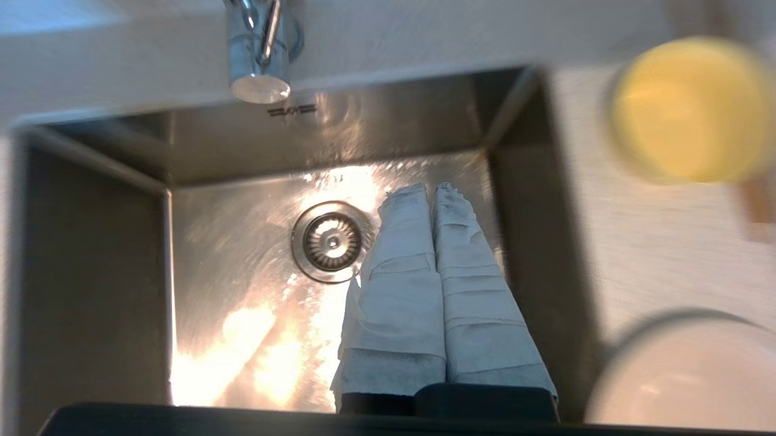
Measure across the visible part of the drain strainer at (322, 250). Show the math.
True size ≈ 11.5 cm
Endpoints: (308, 275), (350, 205)
Size in the image = sqrt((350 - 308)^2 + (275 - 205)^2) = 82 px
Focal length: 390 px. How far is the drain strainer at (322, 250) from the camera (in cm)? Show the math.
Distance from the camera = focal length * true size / size in the image = 390 * 11.5 / 82 = 54.7 cm
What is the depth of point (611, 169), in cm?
33.3
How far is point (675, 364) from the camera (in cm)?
30.7
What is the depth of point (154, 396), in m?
0.483
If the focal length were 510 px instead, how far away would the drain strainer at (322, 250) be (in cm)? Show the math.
Distance from the camera = focal length * true size / size in the image = 510 * 11.5 / 82 = 71.5 cm
